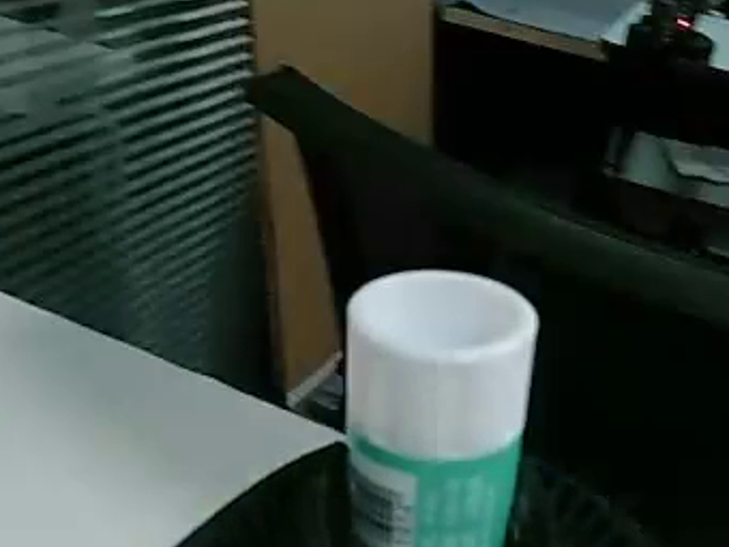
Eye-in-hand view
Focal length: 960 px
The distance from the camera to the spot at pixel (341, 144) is 0.507m.
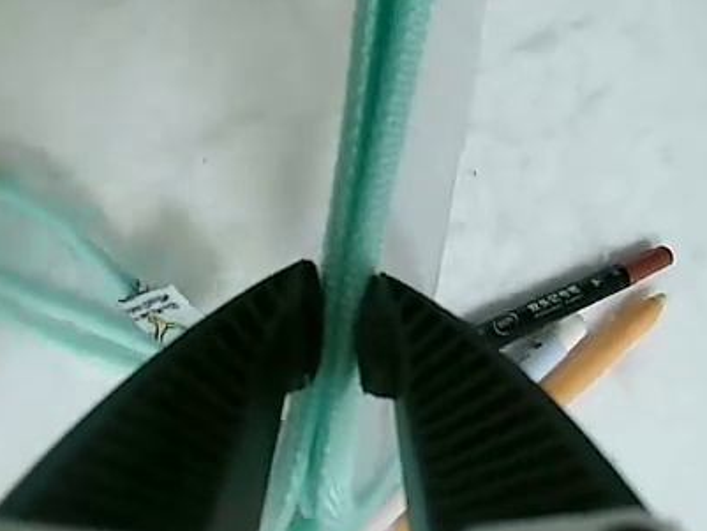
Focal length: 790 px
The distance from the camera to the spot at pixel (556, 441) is 0.097m.
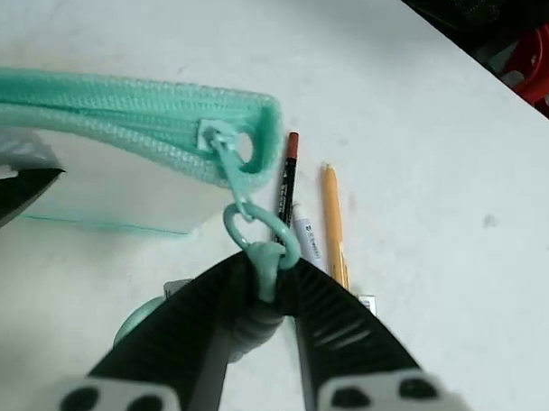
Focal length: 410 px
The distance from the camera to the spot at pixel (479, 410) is 0.338m.
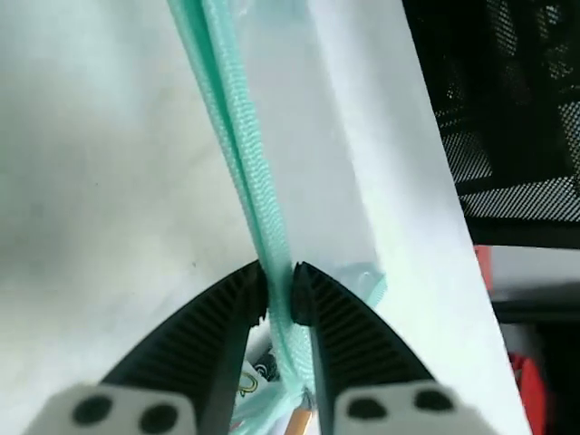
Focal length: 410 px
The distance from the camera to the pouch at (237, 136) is 0.118m.
